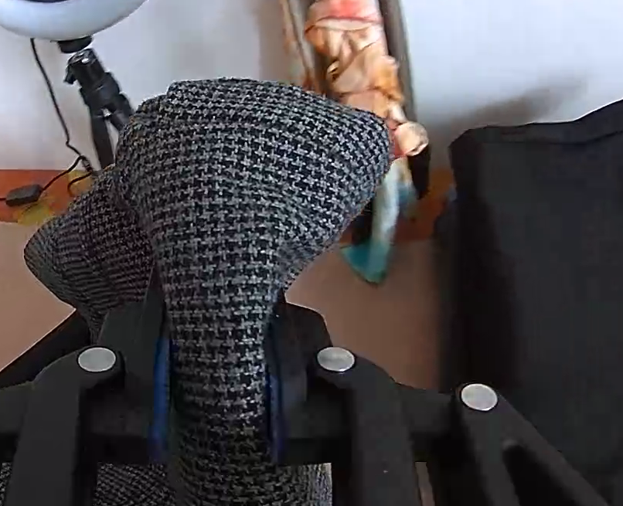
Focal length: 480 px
(1) For the point at (513, 298) and the point at (209, 428), how much farther from the camera is the first? Answer in inches. Tell me briefly.
Solution: Something like 6.4 inches.
(2) Distance from camera: which is greater, the point at (566, 434) or the point at (161, 399)? Tell me briefly.
Solution: Looks like the point at (566, 434).
(3) Okay, the point at (319, 196) versus the point at (3, 49): which one's closer to the camera? Answer in a sentence.
Solution: The nearer one is the point at (319, 196).
(4) Give the depth of the point at (202, 352) relative to the camera. Answer in inches. Answer in a sentence.
Solution: It's 3.3 inches away.
